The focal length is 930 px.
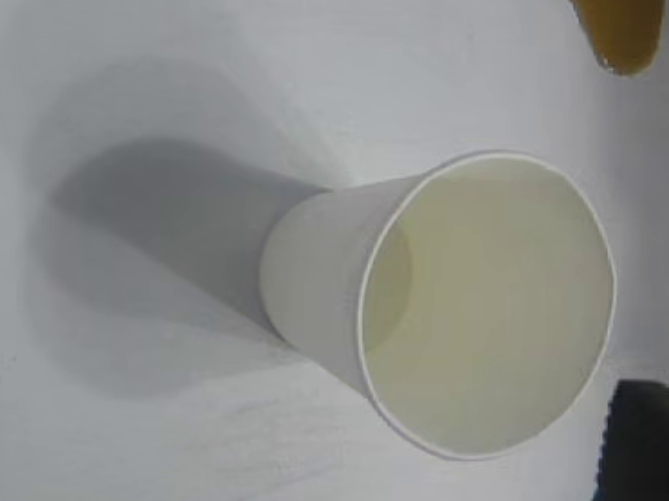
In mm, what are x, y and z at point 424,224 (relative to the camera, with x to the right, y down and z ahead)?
(27, -8, 281)

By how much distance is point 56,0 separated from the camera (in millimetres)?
238

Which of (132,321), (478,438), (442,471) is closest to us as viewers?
(478,438)

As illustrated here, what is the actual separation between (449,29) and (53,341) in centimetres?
15.4

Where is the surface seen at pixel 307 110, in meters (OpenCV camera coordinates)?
(-0.008, -0.041, 0.274)

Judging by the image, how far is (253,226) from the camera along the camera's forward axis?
0.268m

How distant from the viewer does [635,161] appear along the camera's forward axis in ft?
1.095

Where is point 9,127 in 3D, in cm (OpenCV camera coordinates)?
(-8.3, -3.2, 23.5)

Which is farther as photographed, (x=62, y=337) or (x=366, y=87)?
(x=366, y=87)

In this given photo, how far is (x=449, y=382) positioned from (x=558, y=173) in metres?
0.065

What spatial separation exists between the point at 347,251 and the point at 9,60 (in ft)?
0.333

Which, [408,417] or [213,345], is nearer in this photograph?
[408,417]

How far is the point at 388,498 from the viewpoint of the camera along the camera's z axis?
0.294 metres

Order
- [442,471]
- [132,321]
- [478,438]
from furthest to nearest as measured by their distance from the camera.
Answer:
1. [442,471]
2. [132,321]
3. [478,438]

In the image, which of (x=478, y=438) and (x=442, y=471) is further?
(x=442, y=471)

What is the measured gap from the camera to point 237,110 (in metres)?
0.263

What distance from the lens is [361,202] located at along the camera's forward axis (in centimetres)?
22.4

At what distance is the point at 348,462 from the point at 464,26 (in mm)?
141

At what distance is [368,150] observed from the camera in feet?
0.932

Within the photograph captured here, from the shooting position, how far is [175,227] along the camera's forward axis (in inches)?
10.12

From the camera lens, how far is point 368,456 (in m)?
0.290

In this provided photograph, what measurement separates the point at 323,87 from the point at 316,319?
0.083 meters

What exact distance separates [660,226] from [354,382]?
0.177 m
